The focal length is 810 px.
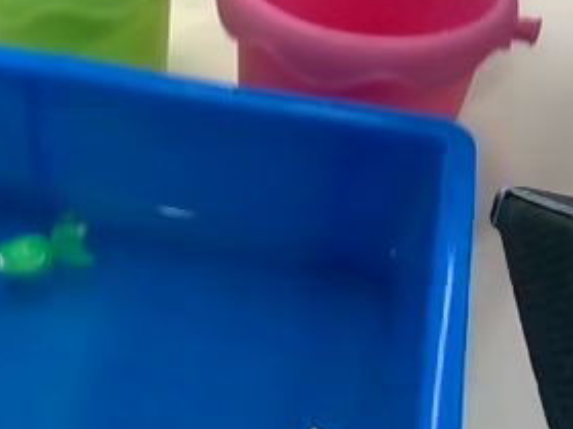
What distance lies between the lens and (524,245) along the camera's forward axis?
3.81 inches

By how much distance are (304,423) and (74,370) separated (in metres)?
0.074

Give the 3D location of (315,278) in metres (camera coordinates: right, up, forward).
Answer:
(0.009, -0.023, 0.290)

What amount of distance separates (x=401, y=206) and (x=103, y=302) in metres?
0.106

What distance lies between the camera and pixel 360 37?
0.268 metres

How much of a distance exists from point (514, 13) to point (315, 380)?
14.8 cm

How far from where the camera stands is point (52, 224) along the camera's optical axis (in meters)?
0.294

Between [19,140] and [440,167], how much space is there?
0.471 feet

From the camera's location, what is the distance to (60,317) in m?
0.268

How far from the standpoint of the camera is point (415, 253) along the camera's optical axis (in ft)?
0.874

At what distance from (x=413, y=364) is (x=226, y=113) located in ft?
0.343

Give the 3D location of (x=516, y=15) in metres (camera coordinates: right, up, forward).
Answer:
(0.080, 0.070, 0.302)

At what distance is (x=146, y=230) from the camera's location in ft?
0.952

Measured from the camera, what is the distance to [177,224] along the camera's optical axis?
28.7 centimetres

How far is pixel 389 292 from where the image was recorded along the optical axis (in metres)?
0.287

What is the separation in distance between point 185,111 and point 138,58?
0.182ft

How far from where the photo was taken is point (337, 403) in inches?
9.87

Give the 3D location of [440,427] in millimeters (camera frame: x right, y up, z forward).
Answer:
(34, -48, 185)
